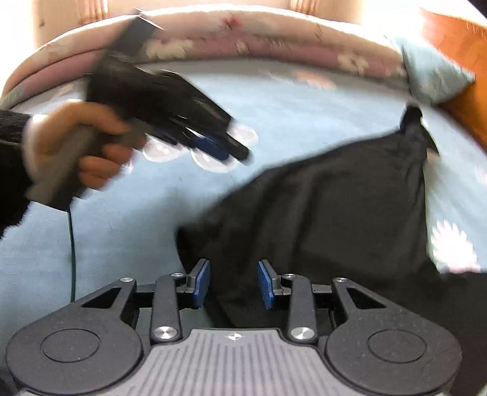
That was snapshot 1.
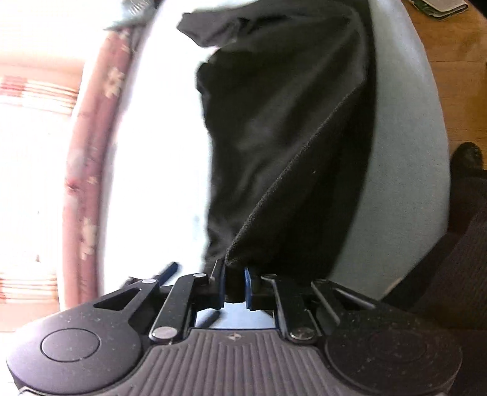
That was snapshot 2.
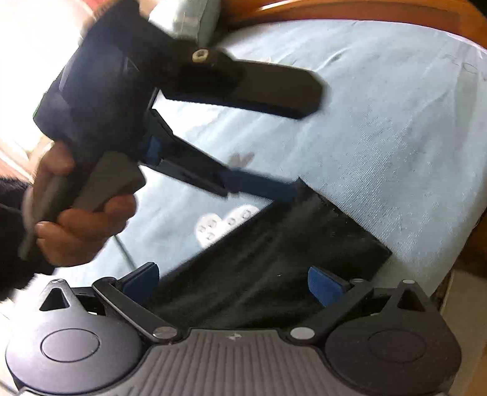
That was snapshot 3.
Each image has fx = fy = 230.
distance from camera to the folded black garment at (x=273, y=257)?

16.4 centimetres

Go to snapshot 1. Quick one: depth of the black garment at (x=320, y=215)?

23.5 centimetres

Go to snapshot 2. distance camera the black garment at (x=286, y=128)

20.2 centimetres

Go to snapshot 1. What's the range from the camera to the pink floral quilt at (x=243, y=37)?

60.0 centimetres

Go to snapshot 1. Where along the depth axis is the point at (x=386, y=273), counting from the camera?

19.0 centimetres

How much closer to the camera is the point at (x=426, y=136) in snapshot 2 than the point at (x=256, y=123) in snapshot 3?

15.7 centimetres

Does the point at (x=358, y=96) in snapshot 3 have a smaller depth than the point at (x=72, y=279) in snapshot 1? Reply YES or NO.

NO

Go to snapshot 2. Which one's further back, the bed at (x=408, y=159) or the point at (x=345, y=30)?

The point at (x=345, y=30)

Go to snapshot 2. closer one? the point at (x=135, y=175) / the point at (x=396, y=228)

The point at (x=396, y=228)

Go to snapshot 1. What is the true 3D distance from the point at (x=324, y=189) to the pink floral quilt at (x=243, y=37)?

60.4 centimetres

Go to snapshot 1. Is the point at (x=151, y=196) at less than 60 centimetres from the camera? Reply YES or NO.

YES

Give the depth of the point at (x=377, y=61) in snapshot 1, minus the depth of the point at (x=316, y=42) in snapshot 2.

52.7 centimetres

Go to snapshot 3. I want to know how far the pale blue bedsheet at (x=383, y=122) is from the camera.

19.7 centimetres

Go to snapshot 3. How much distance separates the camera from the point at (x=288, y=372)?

4.0 centimetres

